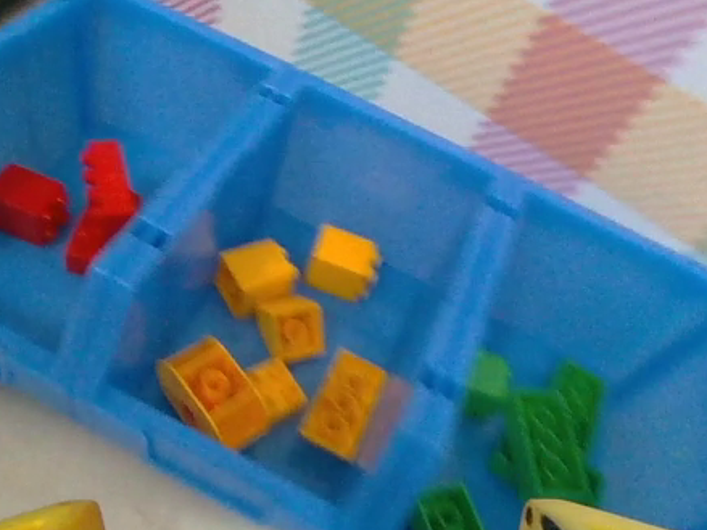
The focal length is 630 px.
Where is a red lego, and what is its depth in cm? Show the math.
Position in the image: (26, 203)
Edge pixels: (14, 236), (38, 173)
Size in pixels = √((38 - 14)² + (236 - 173)²) = 67 px
Physical size ≈ 4.4 cm
Distance = focal length · physical size / size in pixels = 630 · 4.4 / 67 = 41.4 cm
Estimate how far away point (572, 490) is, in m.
0.347
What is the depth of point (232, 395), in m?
0.345
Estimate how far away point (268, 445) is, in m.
0.366
